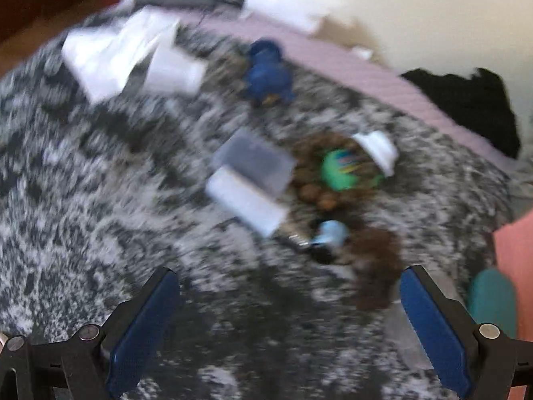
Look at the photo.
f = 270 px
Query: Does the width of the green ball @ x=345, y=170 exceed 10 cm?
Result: nope
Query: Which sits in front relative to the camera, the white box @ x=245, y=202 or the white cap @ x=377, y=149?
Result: the white box
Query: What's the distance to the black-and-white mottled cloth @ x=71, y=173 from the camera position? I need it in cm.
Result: 19.5 cm
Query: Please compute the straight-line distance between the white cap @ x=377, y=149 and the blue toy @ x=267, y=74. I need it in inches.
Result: 6.4 in
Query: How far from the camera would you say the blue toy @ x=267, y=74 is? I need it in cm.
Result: 31.8 cm
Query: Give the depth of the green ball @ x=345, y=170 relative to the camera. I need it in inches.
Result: 11.2 in
